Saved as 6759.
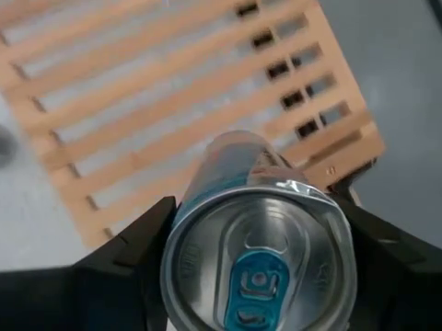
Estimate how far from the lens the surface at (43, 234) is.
371 millimeters, roughly.

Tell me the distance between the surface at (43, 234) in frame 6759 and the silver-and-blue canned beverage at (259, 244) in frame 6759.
approx 380 millimeters

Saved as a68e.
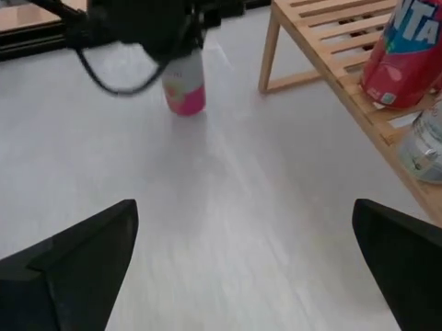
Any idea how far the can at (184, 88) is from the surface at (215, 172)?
Just about 135 millimeters.

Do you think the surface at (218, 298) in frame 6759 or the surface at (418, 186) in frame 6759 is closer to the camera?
The surface at (218, 298) in frame 6759 is closer to the camera.

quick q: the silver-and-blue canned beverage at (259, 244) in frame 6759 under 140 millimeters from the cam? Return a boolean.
True

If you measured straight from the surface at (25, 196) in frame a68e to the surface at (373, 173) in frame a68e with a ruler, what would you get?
Estimated: 520 millimeters.

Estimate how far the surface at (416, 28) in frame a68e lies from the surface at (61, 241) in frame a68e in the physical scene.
It comes to 285 millimeters.

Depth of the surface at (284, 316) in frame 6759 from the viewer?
81 millimeters, roughly.

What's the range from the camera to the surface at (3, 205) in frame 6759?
The camera is 363 millimeters from the surface at (3, 205) in frame 6759.

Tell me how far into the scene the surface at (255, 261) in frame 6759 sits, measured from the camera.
The surface at (255, 261) in frame 6759 sits about 76 millimeters away.

